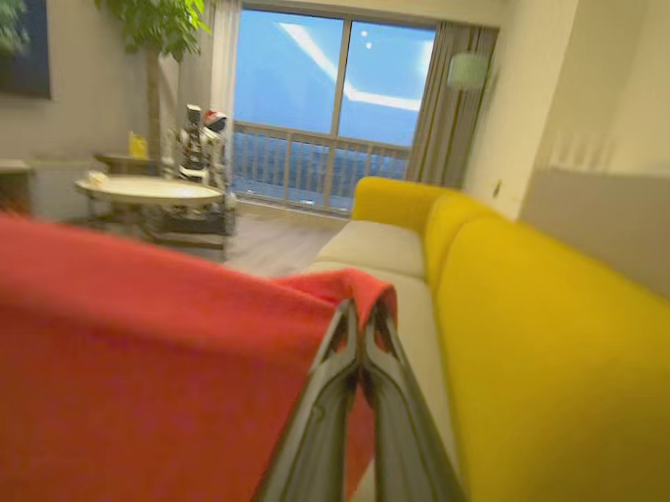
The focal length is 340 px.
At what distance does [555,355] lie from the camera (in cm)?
43.6

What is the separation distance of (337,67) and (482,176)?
1.761 m

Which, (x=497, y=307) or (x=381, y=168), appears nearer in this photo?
(x=497, y=307)

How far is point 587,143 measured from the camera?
1275mm

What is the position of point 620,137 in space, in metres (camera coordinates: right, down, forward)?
(1.087, -0.436, 1.229)

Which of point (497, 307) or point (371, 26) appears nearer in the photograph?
point (497, 307)

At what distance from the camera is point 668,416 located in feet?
1.059

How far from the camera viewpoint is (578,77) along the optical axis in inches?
50.80

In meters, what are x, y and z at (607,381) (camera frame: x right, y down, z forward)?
(0.301, 0.144, 0.358)

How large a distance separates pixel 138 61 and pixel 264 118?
43.63 inches

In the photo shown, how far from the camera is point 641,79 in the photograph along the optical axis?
114.8 centimetres

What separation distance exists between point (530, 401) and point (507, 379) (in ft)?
0.267

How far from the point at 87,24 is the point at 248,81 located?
4.373ft

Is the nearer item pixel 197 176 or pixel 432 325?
pixel 432 325

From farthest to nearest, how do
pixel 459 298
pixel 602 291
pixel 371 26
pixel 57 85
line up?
pixel 371 26 → pixel 57 85 → pixel 459 298 → pixel 602 291

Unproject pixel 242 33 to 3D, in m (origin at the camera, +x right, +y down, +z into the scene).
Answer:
(-0.862, -2.037, 3.262)

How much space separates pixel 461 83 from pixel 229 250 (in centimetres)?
203.9

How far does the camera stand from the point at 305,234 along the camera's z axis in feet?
10.361

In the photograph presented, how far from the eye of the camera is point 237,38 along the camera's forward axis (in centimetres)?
328.2

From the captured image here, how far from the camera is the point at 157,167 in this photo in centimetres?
270.8

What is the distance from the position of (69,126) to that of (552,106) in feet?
9.540

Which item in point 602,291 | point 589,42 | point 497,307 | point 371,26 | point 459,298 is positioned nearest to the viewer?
point 602,291

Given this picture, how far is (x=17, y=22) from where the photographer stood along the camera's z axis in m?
1.893
